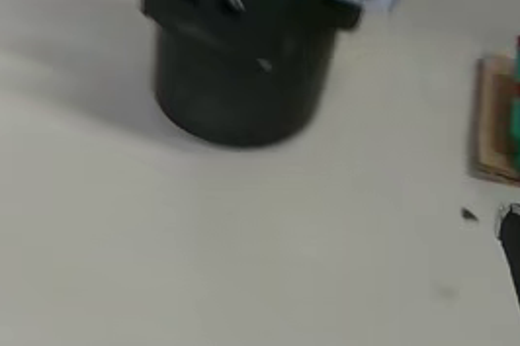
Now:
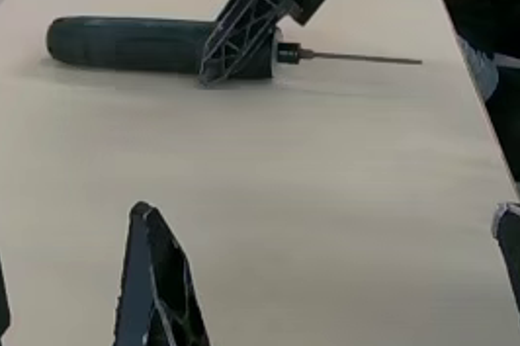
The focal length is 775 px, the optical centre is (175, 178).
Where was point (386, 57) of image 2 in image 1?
out of view
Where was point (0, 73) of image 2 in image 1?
out of view
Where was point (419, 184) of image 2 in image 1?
out of view
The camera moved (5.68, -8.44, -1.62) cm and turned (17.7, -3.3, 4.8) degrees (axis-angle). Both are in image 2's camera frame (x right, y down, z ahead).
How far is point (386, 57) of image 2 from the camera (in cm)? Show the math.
In image 1: out of view, so can't triangulate
Estimated depth: about 55.3 cm
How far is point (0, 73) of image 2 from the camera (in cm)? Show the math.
In image 1: out of view, so can't triangulate
Estimated depth: about 55.6 cm
